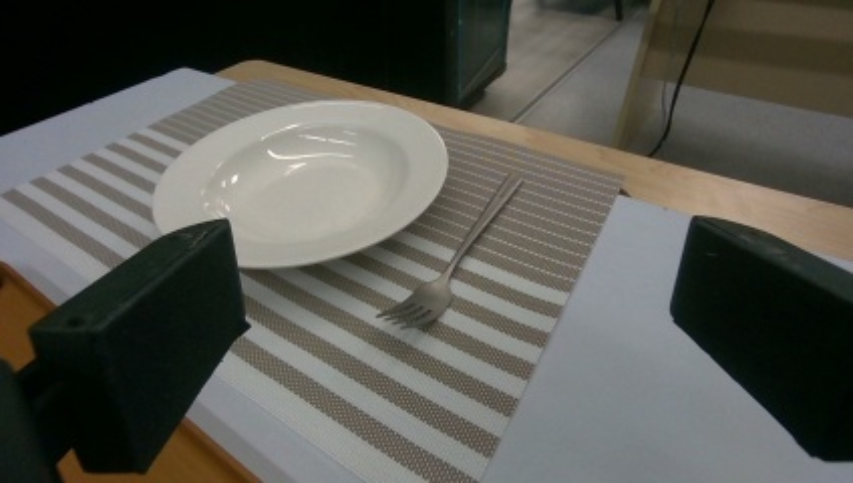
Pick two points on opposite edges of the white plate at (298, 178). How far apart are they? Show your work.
Actual size ≈ 20.8 cm
Edge pixels: (153, 221), (446, 147)
Apparent size = √((446 − 153)² + (221 − 147)²) = 302 px
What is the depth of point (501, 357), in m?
0.24
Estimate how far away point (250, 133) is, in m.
0.38
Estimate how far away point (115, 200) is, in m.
0.36
